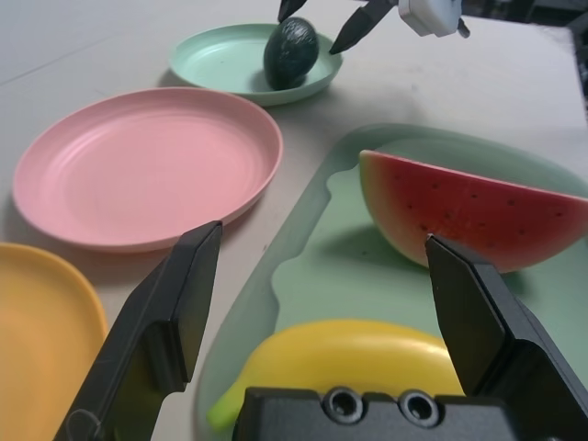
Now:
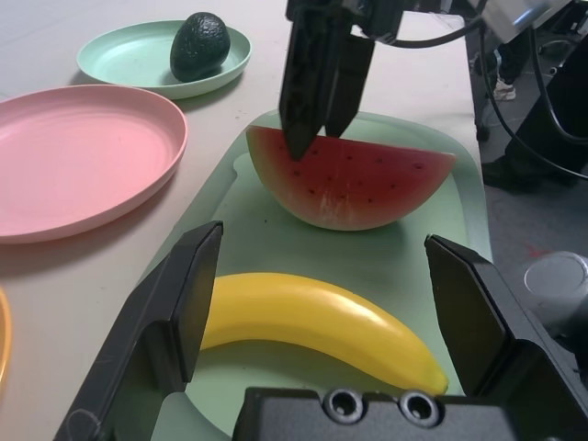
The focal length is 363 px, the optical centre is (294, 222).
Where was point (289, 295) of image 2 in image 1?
[408, 353]
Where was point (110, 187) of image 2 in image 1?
[200, 197]
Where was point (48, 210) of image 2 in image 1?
[140, 216]
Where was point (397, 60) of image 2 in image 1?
[498, 76]
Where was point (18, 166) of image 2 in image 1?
[114, 167]
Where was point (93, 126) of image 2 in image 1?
[184, 130]
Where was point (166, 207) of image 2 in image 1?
[256, 224]
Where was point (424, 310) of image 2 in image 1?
hidden
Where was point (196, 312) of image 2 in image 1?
on the gripper
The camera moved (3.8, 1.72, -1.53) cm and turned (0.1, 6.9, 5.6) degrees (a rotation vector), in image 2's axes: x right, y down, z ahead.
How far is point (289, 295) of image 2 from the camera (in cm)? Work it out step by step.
In image 1: (408, 353)
Lens distortion: small
Without the rotation = (408, 353) rotated by (-0.1, -6.9, -5.6) degrees = (373, 340)
Parallax in x = 373 − 289 = 84 px
Pixels from centre = 373 − 294 = 79 px
Depth = (focal length × move right − pixels from centre × move ahead) / parallax = (363 × 3.8 − 79 × (-1.53)) / 84 = (1379.4 − (-120.87)) / 84 = 1500.27 / 84 = 17.9 cm
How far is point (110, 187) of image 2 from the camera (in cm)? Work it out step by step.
In image 1: (200, 197)
Lens distortion: small
Without the rotation = (200, 197) rotated by (-0.1, -6.9, -5.6) degrees = (150, 209)
Parallax in x = 150 − 110 = 40 px
Pixels from centre = 150 − 294 = -144 px
Depth = (focal length × move right − pixels from centre × move ahead) / parallax = (363 × 3.8 − (-144) × (-1.53)) / 40 = (1379.4 − 220.32) / 40 = 1159.08 / 40 = 29.0 cm
